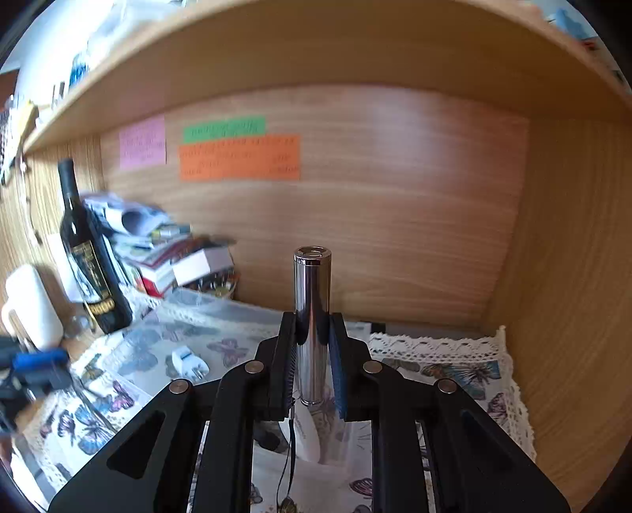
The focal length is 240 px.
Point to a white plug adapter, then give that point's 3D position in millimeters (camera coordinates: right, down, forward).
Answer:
(188, 363), at (-139, 116, 235)

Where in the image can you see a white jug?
[28,307]

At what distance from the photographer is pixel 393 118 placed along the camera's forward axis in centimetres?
24.5

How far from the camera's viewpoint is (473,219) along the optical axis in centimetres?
27.3

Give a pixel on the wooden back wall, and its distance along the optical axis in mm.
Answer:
[395,221], 307 mm

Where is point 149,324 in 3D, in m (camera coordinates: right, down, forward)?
(-0.250, 0.098, 0.311)

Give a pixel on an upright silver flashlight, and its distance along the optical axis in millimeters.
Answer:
[312,307], 104 millimeters

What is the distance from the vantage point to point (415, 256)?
32.1cm

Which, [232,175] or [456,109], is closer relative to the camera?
[456,109]

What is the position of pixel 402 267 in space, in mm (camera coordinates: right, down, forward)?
(133, 9, 334)

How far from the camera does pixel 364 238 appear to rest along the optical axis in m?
0.33

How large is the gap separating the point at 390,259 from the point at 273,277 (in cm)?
18.5

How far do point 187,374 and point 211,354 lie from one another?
57 mm

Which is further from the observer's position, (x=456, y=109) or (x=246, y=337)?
(x=246, y=337)

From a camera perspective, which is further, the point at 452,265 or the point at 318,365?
the point at 452,265

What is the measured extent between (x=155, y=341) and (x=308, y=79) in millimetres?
403

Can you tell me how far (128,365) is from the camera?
0.24 metres

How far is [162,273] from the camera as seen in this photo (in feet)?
1.07

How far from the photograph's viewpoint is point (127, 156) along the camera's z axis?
34.6 cm

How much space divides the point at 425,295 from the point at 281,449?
29.1cm

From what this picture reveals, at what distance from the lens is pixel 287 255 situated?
369 mm
